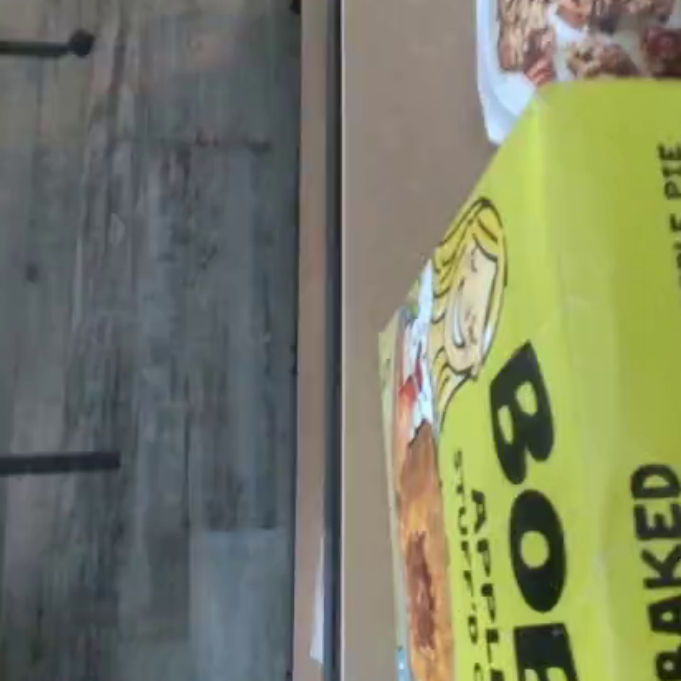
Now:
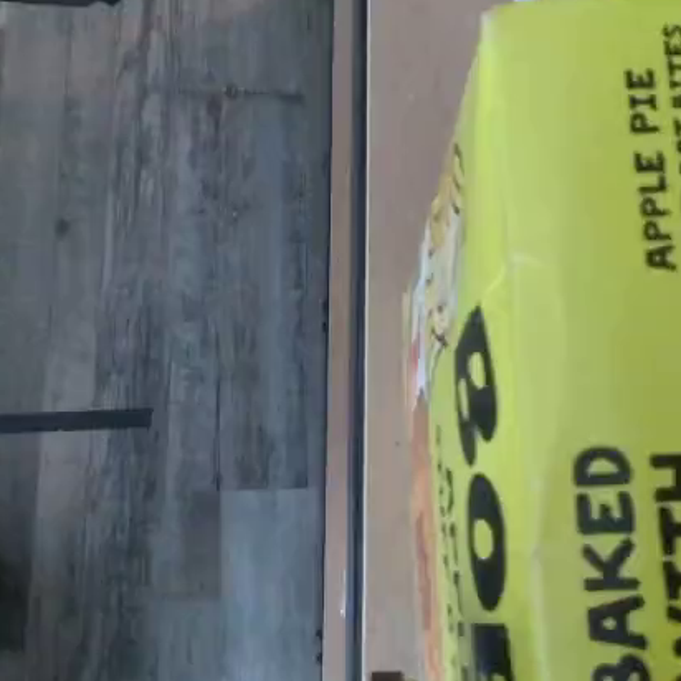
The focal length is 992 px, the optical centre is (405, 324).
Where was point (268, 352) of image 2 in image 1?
[237, 395]
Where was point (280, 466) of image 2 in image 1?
[248, 508]
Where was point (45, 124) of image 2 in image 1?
[16, 172]
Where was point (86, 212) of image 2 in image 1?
[56, 257]
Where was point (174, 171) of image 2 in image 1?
[144, 217]
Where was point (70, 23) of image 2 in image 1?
[41, 74]
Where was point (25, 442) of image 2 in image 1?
out of view
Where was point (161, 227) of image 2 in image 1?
[130, 272]
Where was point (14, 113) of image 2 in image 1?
out of view
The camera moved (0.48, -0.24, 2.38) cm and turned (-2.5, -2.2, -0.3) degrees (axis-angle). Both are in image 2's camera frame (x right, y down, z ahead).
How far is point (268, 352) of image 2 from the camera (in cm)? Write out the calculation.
In image 1: (237, 395)
Lens distortion: small
Corrected for the turn = (237, 395) rotated by (2.5, 2.2, 0.3) degrees = (276, 351)
Parallax in x = 276 - 268 = 8 px, too small to triangulate
Depth by eye ≈ 101.6 cm
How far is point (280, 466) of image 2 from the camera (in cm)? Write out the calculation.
In image 1: (248, 508)
Lens distortion: small
Corrected for the turn = (248, 508) rotated by (2.5, 2.2, 0.3) degrees = (287, 462)
Parallax in x = 287 - 280 = 7 px, too small to triangulate
Depth by eye ≈ 98.8 cm
